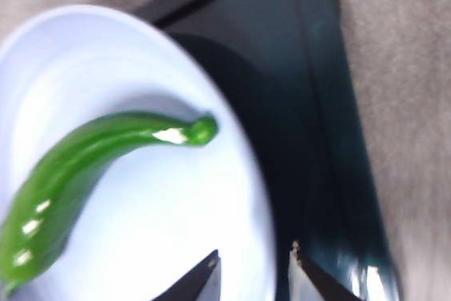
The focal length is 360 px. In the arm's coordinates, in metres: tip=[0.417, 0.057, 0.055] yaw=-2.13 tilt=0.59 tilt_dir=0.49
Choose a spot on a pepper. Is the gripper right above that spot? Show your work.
Pepper: at (98, 169)
Where the gripper would land: (272, 268)
Error right in the picture: about -0.096 m
Error up in the picture: about 0.033 m
Picture right, in the arm's axes = (cos(yaw), sin(yaw)) = (cos(-2.13), sin(-2.13)) = (-0.531, -0.848)
Picture up, in the arm's axes = (-sin(yaw), cos(yaw)) = (0.848, -0.531)
Move = error right * picture right + error up * picture up = -0.096 * (-0.531, -0.848) + 0.033 * (0.848, -0.531) = (0.079, 0.064) m
Goal = tip + move = (0.417, 0.057) + (0.079, 0.064) = (0.496, 0.121) m
Distance to move = sqrt(0.079^2 + 0.064^2) = 0.102 m
Lined up (within 0.02 m)? 0.102 >= 0.02, so no
